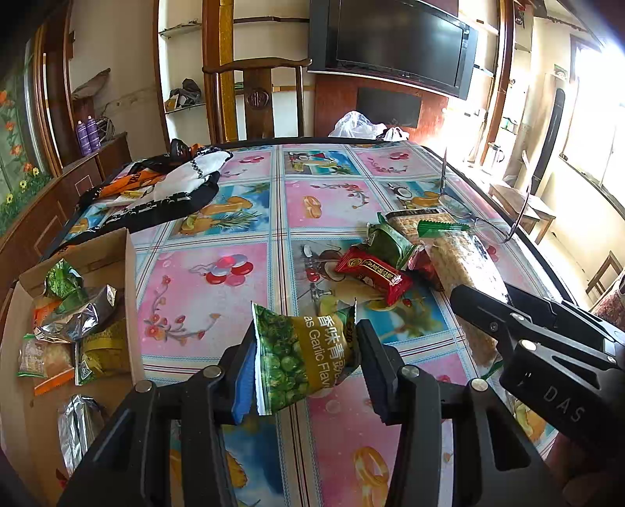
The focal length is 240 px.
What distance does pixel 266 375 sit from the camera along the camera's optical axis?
9.4 centimetres

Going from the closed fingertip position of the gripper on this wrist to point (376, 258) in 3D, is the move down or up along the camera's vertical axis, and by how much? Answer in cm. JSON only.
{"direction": "up", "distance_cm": 3.9}

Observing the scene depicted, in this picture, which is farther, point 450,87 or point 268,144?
point 450,87

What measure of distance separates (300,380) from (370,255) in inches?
5.80

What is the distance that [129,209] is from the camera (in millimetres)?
254

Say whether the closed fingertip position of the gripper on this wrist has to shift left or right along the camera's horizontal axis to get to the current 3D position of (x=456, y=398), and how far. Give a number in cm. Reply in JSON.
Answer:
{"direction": "right", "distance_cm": 5.0}

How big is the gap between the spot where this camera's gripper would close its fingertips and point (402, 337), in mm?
90

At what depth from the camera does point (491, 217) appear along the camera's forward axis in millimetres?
293

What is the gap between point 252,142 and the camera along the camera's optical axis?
1.603 ft

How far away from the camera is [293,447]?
11.6cm

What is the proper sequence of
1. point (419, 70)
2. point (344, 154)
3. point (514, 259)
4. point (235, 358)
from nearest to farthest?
point (235, 358)
point (514, 259)
point (344, 154)
point (419, 70)

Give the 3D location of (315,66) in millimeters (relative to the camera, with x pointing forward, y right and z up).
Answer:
(1005, 23, 1091)

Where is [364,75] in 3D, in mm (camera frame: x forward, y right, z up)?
(1082, 317, 1119)

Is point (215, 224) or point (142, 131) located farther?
point (142, 131)

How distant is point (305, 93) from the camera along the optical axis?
122.4 cm

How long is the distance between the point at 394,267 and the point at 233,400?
17.8 centimetres

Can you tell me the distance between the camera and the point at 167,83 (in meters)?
0.873

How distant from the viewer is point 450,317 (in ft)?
0.615

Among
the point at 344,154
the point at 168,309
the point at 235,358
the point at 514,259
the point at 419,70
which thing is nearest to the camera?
the point at 235,358

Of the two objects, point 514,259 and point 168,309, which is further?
point 514,259

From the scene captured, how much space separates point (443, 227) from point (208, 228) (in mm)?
244

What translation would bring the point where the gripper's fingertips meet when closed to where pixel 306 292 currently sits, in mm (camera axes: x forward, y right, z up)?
(73, -4, 9)

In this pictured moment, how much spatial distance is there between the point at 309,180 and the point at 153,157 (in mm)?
320

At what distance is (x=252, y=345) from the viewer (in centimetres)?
9.4

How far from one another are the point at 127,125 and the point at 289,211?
5.306 ft

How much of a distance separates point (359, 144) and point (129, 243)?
505mm

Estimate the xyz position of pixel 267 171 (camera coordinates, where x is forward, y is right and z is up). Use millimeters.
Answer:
(379, -73, 154)
